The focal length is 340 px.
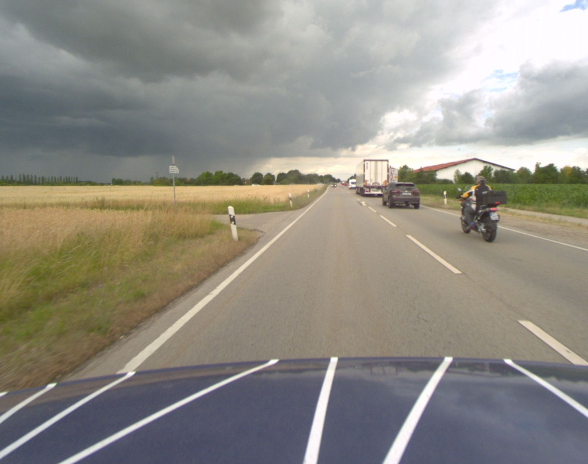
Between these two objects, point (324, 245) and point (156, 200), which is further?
point (156, 200)

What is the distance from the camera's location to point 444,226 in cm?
1212

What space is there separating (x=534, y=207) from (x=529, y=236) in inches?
482

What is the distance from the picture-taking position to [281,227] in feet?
43.5

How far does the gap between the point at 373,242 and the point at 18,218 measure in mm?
12408

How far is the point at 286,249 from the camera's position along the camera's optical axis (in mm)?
8866

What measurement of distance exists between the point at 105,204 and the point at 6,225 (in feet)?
30.4

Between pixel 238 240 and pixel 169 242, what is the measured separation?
175 cm

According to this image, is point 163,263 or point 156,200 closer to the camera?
point 163,263

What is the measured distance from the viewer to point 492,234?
7.47 meters

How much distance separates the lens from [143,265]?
7422 millimetres

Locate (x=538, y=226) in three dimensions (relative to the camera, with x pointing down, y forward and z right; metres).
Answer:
(-0.16, 11.62, 9.09)

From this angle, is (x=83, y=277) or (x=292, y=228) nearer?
(x=83, y=277)

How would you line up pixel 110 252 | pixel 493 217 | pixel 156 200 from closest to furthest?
1. pixel 493 217
2. pixel 110 252
3. pixel 156 200

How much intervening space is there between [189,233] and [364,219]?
7.57 m

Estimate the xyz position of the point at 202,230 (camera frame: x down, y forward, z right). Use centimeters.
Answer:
(-8, 1045, -261)

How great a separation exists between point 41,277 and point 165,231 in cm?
345

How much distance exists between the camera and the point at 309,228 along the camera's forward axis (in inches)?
504

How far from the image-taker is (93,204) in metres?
21.0

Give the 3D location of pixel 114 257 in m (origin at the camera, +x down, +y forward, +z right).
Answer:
(0.47, 7.48, -3.56)

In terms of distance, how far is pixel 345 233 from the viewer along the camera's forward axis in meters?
11.0

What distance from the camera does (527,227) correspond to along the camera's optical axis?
11.3 meters

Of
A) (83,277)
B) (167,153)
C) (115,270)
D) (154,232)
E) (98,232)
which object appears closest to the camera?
(83,277)
